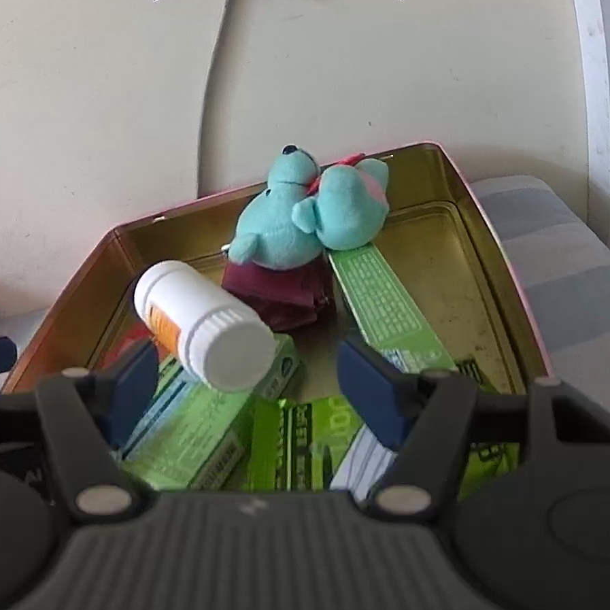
**Scanning upward from the bottom edge of the image, which of the teal plush toy @ (268, 238) or the white pill bottle @ (219, 339) do you hit last?**
the teal plush toy

**Looking from the bottom of the picture upward, is the white pill bottle @ (219, 339) seen later than the teal plush toy @ (268, 238)?**
no

